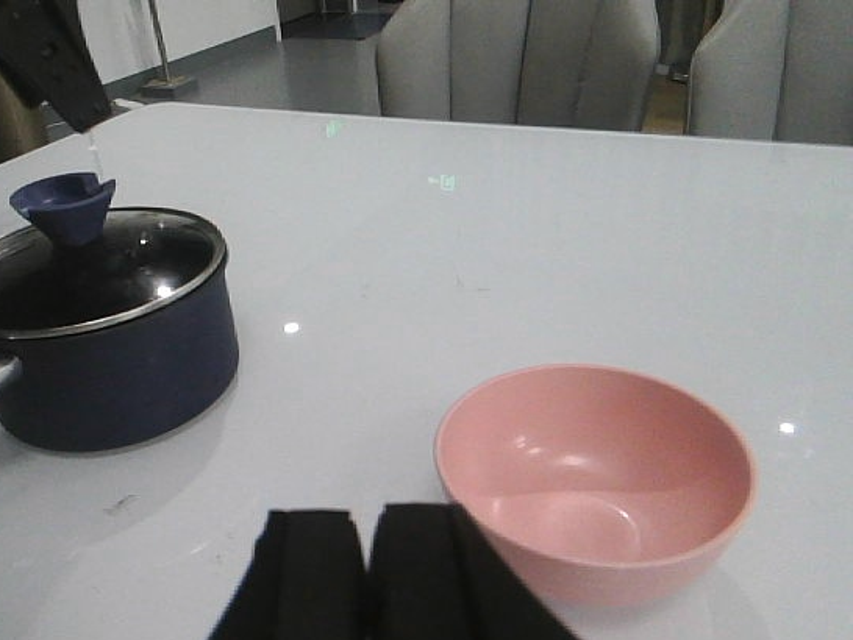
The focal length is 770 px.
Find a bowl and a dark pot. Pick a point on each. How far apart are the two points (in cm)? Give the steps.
Bowl: pixel (608, 484), depth ≈ 38.7 cm
Dark pot: pixel (100, 342), depth ≈ 41.2 cm
Offset across the image ≈ 27.2 cm
Depth offset = 41.2 − 38.7 = 2.5 cm
Straight-line distance = √(offset across the image² + depth offset²) = √(27.2² + 2.5²) = 27.3 cm
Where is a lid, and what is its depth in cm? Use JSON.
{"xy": [11, 297], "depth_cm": 43.3}
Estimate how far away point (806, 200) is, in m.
0.711
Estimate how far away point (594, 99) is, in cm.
128.1
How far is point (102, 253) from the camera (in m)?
0.458
